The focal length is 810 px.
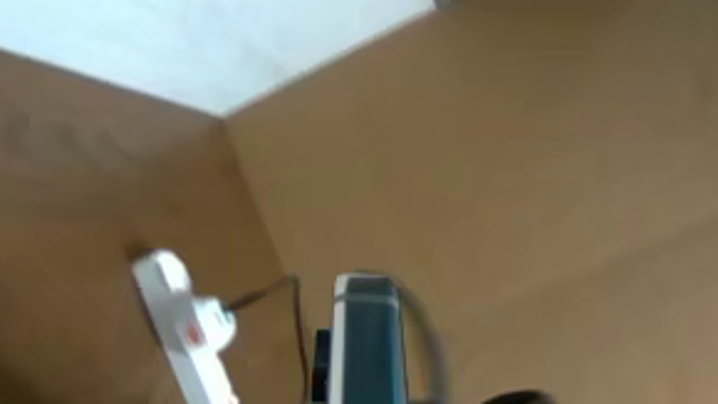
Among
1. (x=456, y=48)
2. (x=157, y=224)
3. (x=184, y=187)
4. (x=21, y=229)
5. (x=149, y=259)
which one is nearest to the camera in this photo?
(x=21, y=229)

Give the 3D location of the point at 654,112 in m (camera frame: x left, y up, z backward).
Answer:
(-0.381, 0.115, -1.042)

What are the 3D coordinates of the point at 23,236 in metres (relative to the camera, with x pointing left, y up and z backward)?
(0.260, -0.027, -0.618)

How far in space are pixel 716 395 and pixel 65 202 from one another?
81.7cm

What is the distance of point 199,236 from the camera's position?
3.087 feet

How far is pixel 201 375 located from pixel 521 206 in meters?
0.52

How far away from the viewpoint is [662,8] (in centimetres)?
103.8

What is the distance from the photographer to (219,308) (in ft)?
2.47

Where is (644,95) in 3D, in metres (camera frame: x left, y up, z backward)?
(-0.370, 0.137, -1.045)

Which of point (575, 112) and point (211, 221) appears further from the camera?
point (575, 112)

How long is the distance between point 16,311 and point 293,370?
0.52 metres

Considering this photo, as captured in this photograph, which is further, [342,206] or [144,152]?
[342,206]

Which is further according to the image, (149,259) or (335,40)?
(335,40)

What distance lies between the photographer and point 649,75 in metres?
1.04

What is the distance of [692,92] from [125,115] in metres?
0.70

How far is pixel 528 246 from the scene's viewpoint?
1.08 meters

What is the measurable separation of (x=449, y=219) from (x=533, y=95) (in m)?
0.20

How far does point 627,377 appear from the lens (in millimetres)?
1046

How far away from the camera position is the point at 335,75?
3.802ft

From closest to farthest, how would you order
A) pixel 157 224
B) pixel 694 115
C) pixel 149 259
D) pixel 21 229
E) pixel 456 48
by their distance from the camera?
pixel 21 229 → pixel 149 259 → pixel 157 224 → pixel 694 115 → pixel 456 48

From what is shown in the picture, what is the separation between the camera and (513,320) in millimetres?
1084

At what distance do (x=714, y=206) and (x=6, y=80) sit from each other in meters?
0.83

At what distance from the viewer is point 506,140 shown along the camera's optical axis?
1091 mm
